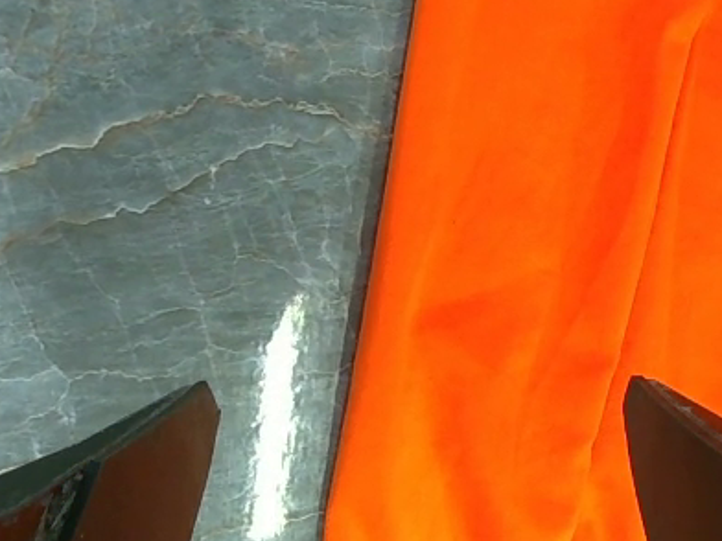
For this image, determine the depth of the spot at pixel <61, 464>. 0.102 m
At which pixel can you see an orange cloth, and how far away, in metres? <562, 326>, 0.267 m
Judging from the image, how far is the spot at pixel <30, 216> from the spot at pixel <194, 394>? 0.097 m
